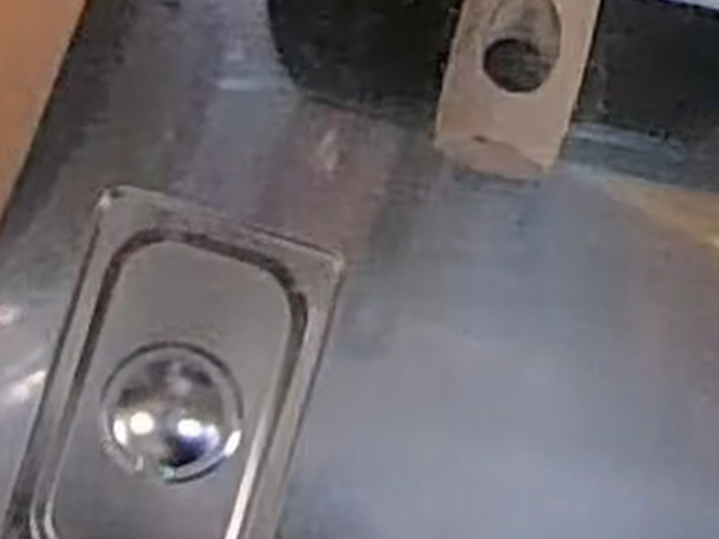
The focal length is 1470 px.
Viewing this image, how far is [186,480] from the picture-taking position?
0.611 meters

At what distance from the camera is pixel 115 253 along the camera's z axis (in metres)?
0.628

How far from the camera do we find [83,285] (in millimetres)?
626

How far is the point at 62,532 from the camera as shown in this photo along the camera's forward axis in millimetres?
604

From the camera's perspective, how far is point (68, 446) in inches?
24.04

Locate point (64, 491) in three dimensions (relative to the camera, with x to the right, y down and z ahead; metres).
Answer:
(-0.121, 0.092, 0.607)

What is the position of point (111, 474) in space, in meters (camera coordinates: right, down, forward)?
(-0.103, 0.086, 0.613)

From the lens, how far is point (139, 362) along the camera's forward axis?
622 mm

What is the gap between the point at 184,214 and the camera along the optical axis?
0.635 m

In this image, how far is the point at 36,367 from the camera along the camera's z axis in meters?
0.611

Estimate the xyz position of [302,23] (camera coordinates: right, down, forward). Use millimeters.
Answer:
(-23, -102, 625)

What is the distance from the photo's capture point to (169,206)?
634mm
